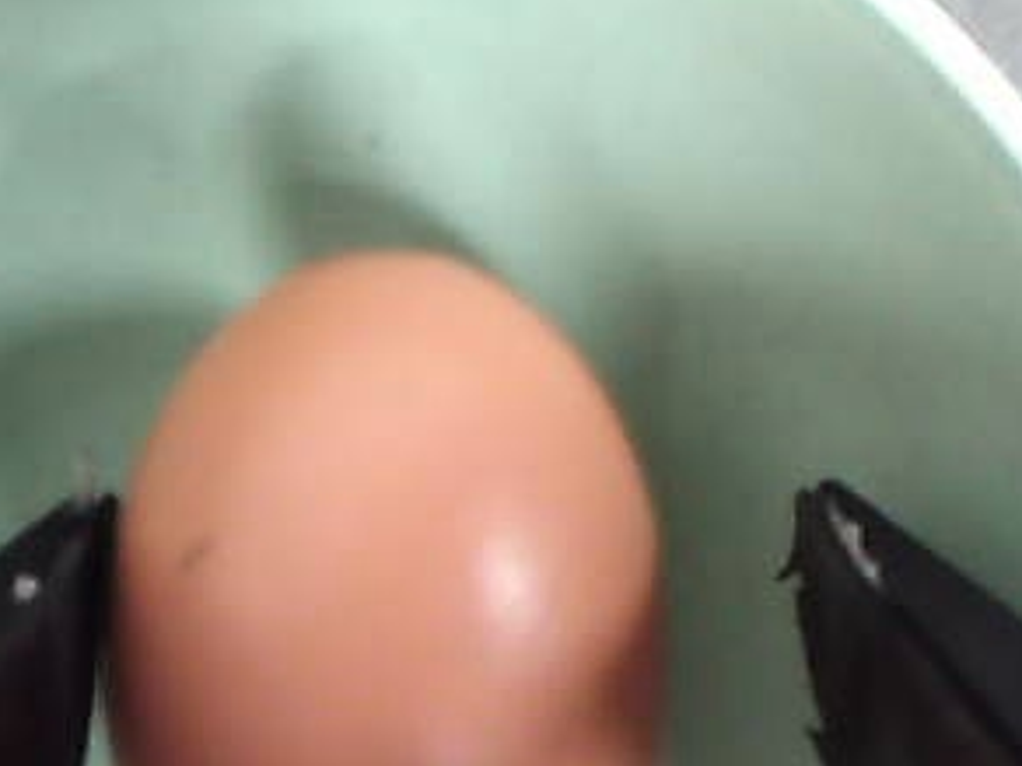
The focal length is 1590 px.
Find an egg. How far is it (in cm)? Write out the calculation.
Pixel: (383, 666)
Endpoints: (117, 624), (659, 624)
Apparent span = 659 − 117 = 542 px
Actual span ≈ 3.9 cm
Distance = focal length × actual span ÷ apparent span = 1590 × 3.9 ÷ 542 = 11.4 cm
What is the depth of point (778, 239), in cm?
12.5
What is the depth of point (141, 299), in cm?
14.8
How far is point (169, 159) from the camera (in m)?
0.14
